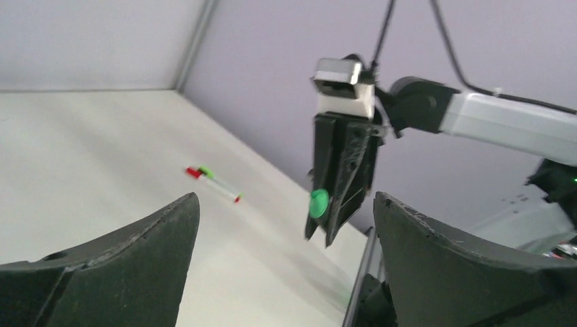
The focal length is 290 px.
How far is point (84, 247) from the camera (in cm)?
8.2
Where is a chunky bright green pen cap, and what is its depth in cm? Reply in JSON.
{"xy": [319, 194], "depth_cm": 27.9}
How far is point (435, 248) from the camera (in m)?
0.086
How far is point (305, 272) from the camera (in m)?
0.536
